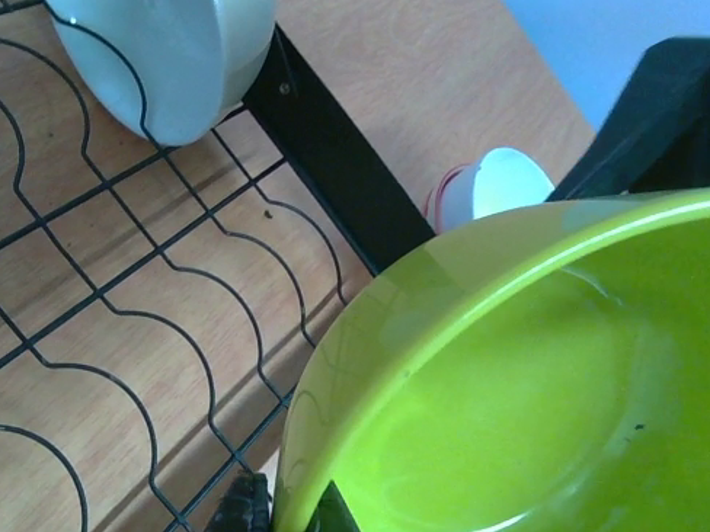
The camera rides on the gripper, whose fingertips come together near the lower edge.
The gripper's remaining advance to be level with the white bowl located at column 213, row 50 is six inches.
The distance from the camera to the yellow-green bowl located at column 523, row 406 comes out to five inches.
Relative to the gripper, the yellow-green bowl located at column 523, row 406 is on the right.
